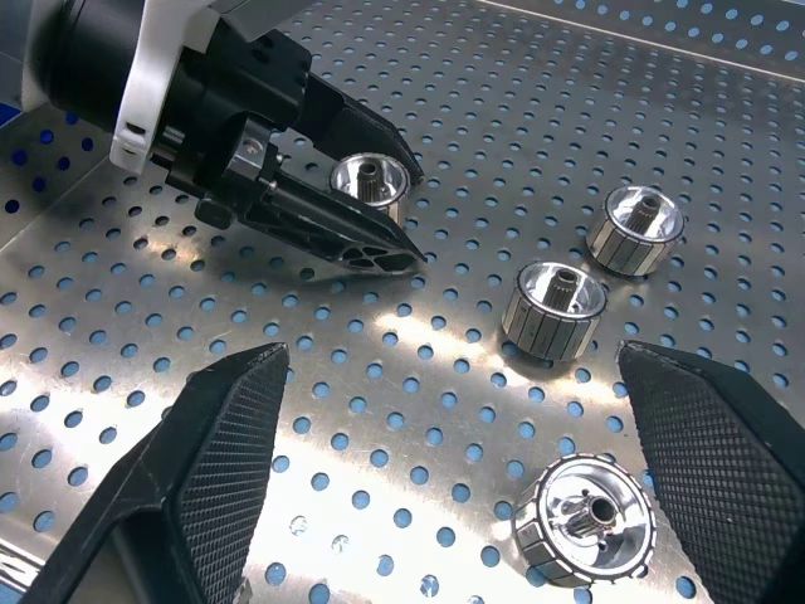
Operator: gripper aperture needed for the metal roller near (557, 302)?
A) 3 cm
B) 14 cm
C) 7 cm
Robot: A
Operator: If you stretched a string from the metal roller near (557, 302) straight to the perforated grey steel tray near (418, 422), how long would it be?
A) 12 cm
B) 37 cm
C) 7 cm
D) 21 cm
Robot: C
Operator: At what distance from the camera does the perforated grey steel tray appear?
A) 19 cm
B) 9 cm
C) 38 cm
Robot: A
